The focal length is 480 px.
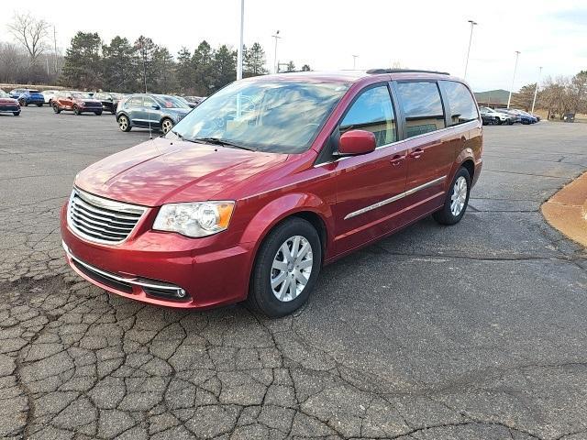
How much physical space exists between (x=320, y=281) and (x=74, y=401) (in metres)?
2.26

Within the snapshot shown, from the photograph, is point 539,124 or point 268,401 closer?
point 268,401

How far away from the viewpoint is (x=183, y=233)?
3070 millimetres

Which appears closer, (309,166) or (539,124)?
(309,166)

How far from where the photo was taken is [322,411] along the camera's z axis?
8.59 ft

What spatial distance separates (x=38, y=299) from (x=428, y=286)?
3.25m

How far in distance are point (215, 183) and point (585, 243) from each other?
472 centimetres

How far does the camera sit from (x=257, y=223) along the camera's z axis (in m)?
3.24

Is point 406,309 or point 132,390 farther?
point 406,309

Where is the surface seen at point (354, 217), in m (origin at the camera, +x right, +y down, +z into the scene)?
(0.52, -0.02, 4.14)

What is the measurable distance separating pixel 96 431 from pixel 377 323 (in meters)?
2.03

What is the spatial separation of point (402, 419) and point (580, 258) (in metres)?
3.72

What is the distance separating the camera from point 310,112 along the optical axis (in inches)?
162

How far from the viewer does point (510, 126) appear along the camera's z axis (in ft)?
136

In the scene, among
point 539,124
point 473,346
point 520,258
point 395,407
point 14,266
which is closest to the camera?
point 395,407

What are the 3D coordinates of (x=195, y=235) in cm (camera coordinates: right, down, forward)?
(-62, 10, 307)

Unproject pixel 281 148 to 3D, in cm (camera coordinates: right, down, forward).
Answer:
(-10, -57, 384)

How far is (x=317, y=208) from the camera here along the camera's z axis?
3.69 meters

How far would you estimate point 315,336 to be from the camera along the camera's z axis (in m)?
3.38

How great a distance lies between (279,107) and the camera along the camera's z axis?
432 cm

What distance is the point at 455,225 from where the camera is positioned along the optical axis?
634 cm

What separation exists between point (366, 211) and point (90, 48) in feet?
274

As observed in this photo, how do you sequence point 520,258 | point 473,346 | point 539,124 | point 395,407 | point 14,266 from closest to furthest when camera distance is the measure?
1. point 395,407
2. point 473,346
3. point 14,266
4. point 520,258
5. point 539,124
